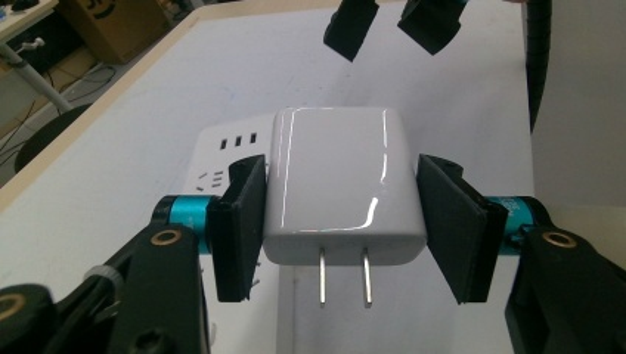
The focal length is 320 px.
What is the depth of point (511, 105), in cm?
27.1
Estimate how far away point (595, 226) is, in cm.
29.5
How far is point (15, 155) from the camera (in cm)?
173.9
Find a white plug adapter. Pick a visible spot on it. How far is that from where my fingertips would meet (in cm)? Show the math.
Where the fingertips would meet: pixel (341, 182), depth ≈ 11.2 cm
White plug adapter: pixel (344, 207), depth ≈ 8.2 cm
Ahead = object depth − fingertip depth = 8.2 − 11.2 = -3.0 cm
Right of the fingertips ≈ -0.2 cm
Down from the fingertips ≈ 0.6 cm
Distance = √(ahead² + right² + down²) = √((-3.0)² + (-0.2)² + 0.6²) = 3.1 cm
